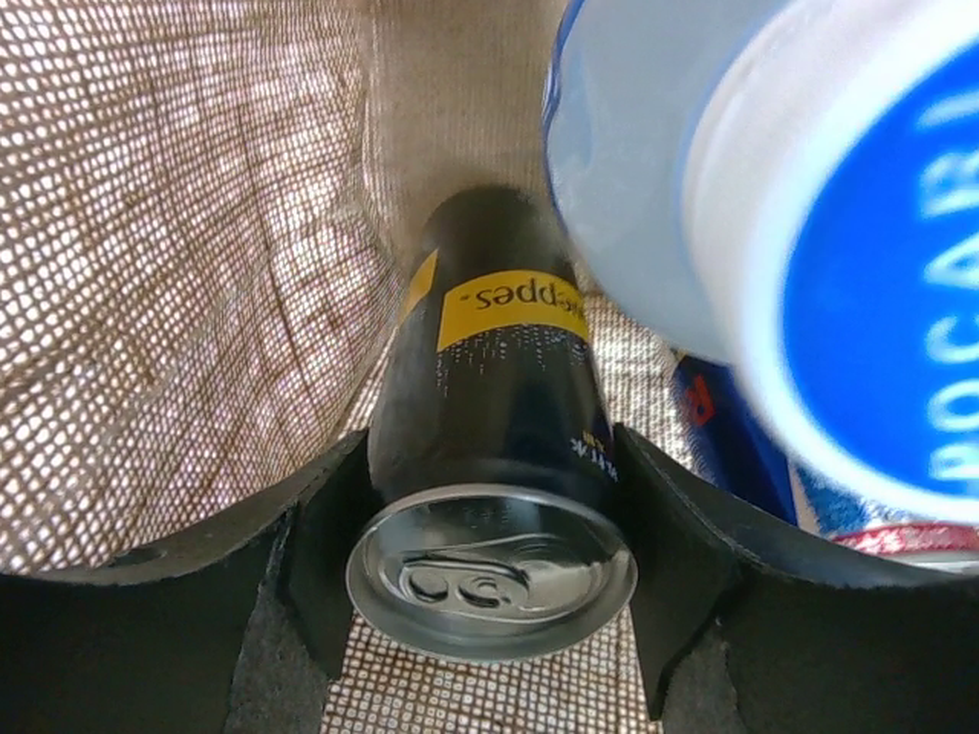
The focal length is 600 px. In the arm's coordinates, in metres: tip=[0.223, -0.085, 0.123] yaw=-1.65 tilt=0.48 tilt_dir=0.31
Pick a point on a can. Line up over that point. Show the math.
Can: at (491, 558)
Spot straight below the gripper: (491, 444)
Offset right in the picture ≈ 0.010 m
Offset up in the picture ≈ 0.006 m, after correcting for the viewing angle (in raw pixels, the point is below the landing spot)
Picture right, in the arm's axes = (cos(yaw), sin(yaw)) = (cos(-1.65), sin(-1.65)) = (-0.079, -0.997)
Picture up, in the arm's axes = (-sin(yaw), cos(yaw)) = (0.997, -0.079)
Move = offset right × picture right + offset up × picture up = 0.010 × (-0.079, -0.997) + 0.006 × (0.997, -0.079) = (0.005, -0.010) m
New position = tip + move = (0.223, -0.085) + (0.005, -0.010) = (0.228, -0.095) m
Length of the move = √(0.005² + (-0.010)²) = 0.011 m
Lined up to begin with (within 0.02 m)? 0.011 < 0.02, so yes
